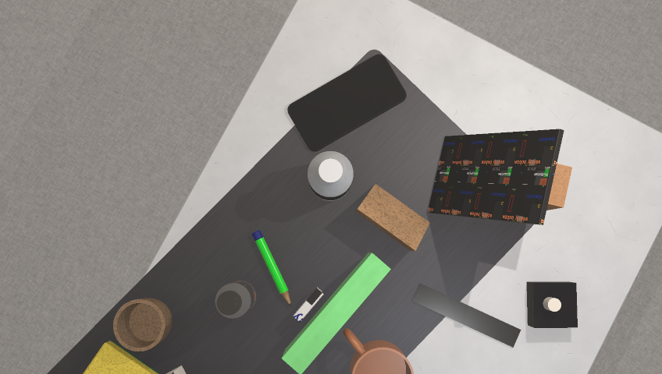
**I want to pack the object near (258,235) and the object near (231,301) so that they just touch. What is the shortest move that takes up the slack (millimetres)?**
approximately 30 millimeters

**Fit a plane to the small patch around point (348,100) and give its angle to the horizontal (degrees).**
approximately 0 deg

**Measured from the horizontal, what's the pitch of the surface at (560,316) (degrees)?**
approximately 0 deg

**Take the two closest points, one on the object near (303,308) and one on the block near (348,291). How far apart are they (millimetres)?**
approximately 10 millimeters

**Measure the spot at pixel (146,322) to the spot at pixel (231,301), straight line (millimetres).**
approximately 186 millimeters

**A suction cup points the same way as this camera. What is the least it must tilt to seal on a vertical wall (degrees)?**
approximately 85 deg

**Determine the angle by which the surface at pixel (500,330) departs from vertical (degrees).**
approximately 90 deg

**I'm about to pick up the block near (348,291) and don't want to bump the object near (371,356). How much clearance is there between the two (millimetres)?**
approximately 9 millimeters

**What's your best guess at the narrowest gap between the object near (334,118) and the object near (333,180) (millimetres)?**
approximately 15 millimeters

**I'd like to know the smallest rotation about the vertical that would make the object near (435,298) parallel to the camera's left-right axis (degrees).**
approximately 25 deg

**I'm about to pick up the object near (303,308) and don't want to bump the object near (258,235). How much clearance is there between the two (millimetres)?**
approximately 9 millimeters

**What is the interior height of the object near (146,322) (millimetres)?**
approximately 56 millimeters

